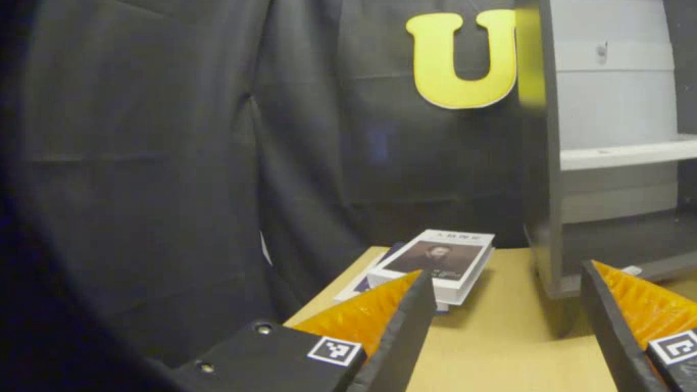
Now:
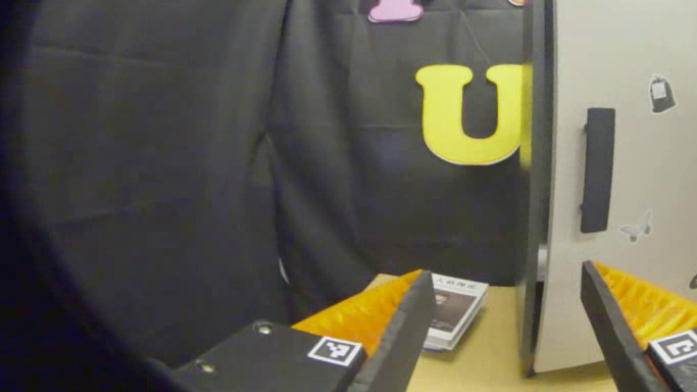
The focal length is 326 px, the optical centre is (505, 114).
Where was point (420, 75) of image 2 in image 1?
[411, 24]
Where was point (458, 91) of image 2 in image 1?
[449, 36]
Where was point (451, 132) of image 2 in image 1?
[443, 76]
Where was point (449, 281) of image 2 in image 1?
[450, 235]
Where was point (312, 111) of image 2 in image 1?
[300, 68]
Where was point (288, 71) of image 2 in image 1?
[276, 32]
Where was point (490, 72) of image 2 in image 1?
[480, 18]
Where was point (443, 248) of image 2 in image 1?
[439, 201]
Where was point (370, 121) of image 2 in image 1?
[360, 73]
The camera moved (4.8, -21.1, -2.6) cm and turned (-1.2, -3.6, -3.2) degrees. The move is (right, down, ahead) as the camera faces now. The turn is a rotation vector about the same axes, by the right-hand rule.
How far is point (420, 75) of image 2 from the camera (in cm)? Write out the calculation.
In image 1: (411, 24)
Lens distortion: too large to triangulate
Depth ~ 97.7 cm
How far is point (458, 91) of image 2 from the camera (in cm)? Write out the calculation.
In image 1: (449, 36)
Lens distortion: too large to triangulate
Depth ~ 97.2 cm
